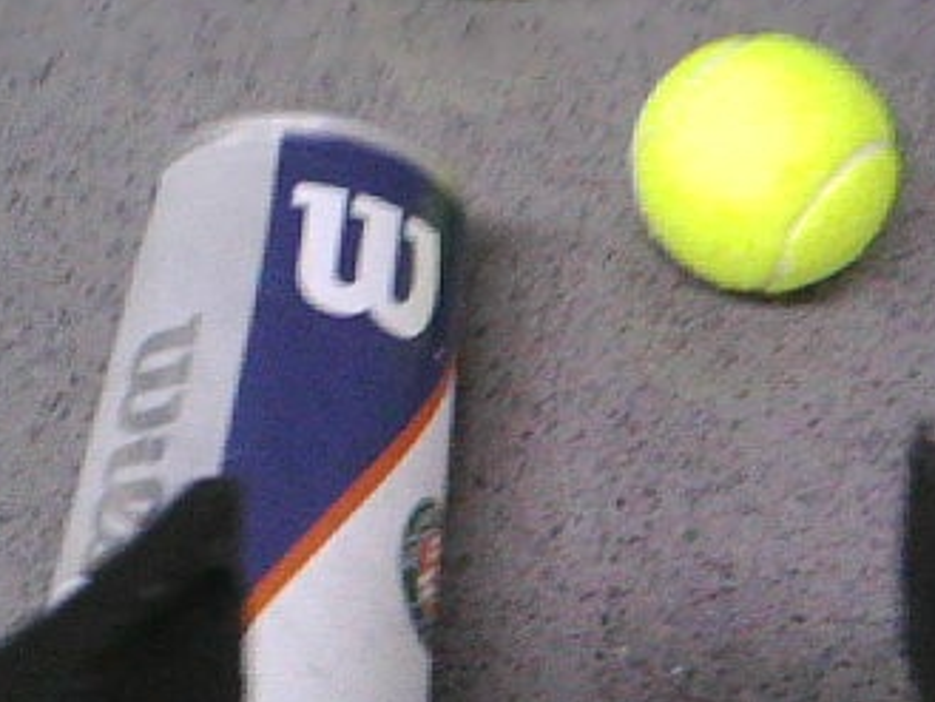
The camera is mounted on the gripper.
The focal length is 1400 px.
How far apart sideways are the gripper tips and the can near (282, 359), and in what direction?
Answer: Estimate: 2.2 in to the left.
After a 3 in push forward along its pointing axis, is the end effector still shy of the can near (282, 359)? Yes or no?
Answer: Yes
